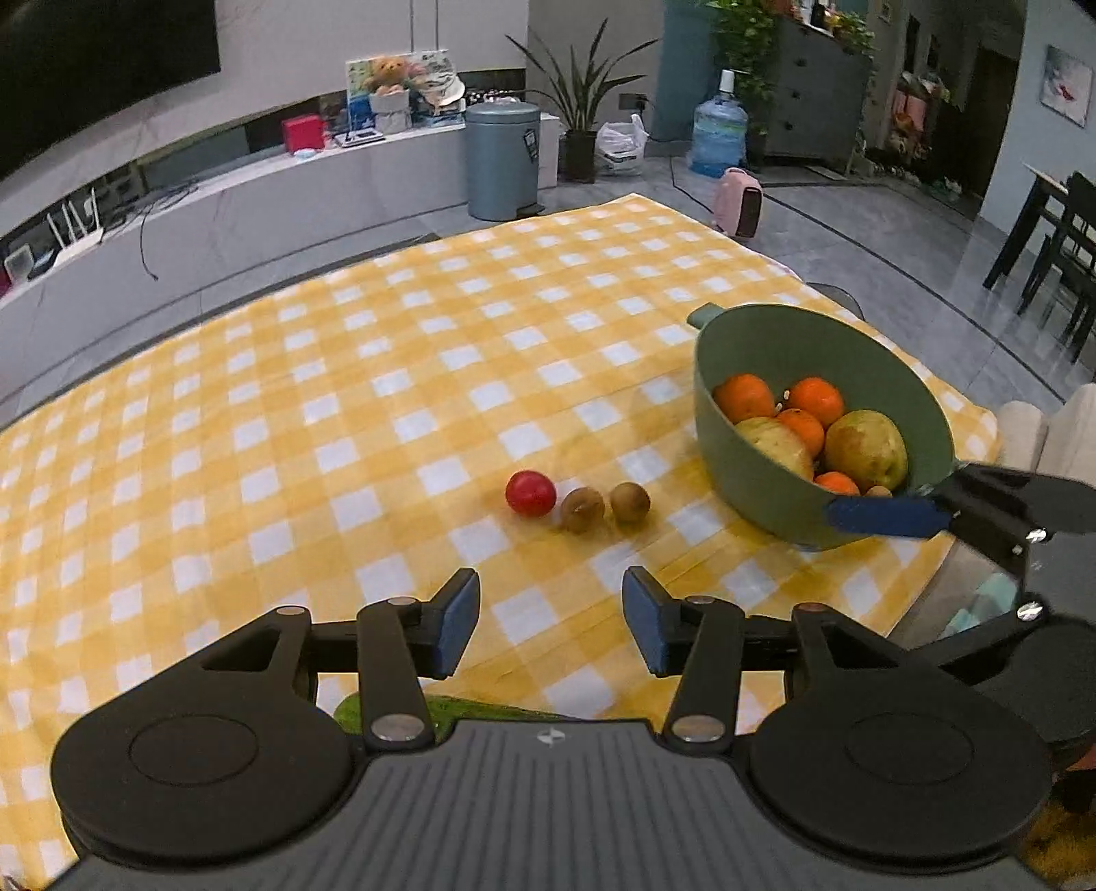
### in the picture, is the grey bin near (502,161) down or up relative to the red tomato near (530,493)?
up

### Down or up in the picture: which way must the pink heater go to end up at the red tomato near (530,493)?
down

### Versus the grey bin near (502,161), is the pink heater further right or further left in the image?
right

